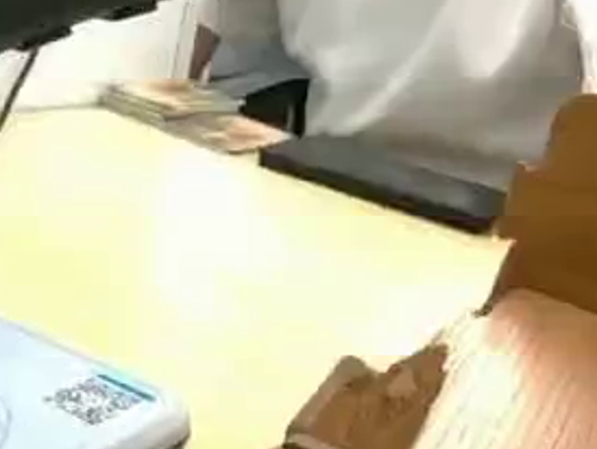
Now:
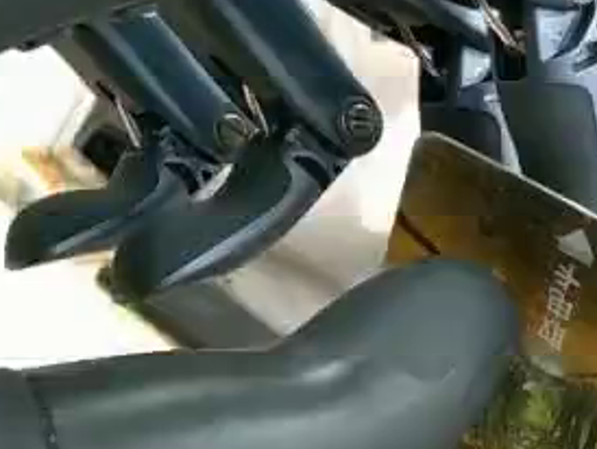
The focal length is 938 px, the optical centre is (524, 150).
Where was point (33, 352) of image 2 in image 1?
[230, 209]
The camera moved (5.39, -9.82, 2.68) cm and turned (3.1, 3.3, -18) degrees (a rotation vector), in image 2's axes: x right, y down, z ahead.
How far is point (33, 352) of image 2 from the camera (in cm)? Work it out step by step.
Match in image 1: (230, 209)
Lens distortion: small
With the camera's turn undone = (230, 209) rotated by (-3.1, -3.3, 18) degrees = (158, 156)
Shift in y = 156 - 352 = -196 px
Pixels from centre = 156 - 150 = 6 px
Depth = (focal length · move down - pixels from centre · move ahead) / shift = (938 · (-9.82) - 6 · 2.68) / (-196) = (-9211.16 - 16.08) / (-196) = -9227.24 / (-196) = 47.1 cm
